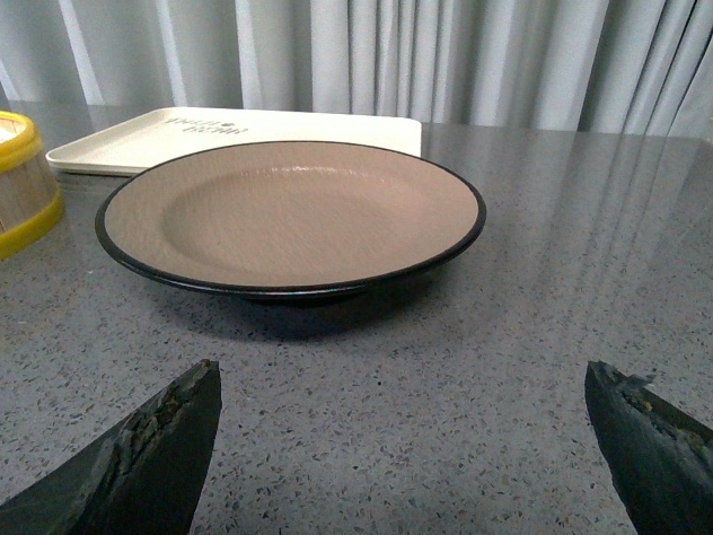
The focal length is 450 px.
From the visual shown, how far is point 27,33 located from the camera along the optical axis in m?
0.730

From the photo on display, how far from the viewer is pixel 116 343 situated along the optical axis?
22.4cm

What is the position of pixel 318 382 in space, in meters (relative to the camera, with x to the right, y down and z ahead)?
(-0.017, 0.052, 0.203)

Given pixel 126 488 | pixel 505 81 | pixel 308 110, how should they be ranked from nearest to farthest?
pixel 126 488 → pixel 505 81 → pixel 308 110

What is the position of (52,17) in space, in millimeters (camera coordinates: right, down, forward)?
(-486, -399, 717)

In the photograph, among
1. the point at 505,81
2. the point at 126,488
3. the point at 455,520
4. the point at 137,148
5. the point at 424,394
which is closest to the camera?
the point at 126,488

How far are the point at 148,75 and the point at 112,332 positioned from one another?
0.666 m

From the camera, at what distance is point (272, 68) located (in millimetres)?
677

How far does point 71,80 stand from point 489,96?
69.7cm

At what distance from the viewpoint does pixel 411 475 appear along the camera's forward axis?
16.3 cm

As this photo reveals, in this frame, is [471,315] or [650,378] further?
[471,315]

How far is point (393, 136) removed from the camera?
0.588 meters

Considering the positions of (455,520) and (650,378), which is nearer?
(455,520)

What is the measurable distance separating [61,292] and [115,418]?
120 millimetres

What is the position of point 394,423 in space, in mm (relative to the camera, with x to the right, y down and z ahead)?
(15, 64, 183)

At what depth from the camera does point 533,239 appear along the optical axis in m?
0.338

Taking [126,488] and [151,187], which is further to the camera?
[151,187]

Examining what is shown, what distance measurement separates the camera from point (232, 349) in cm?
22.1

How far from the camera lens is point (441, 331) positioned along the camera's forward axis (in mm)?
237

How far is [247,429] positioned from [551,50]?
67.0 centimetres

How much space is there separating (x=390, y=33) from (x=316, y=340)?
0.536m

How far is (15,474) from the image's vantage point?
0.160m

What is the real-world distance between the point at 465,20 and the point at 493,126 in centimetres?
15.0
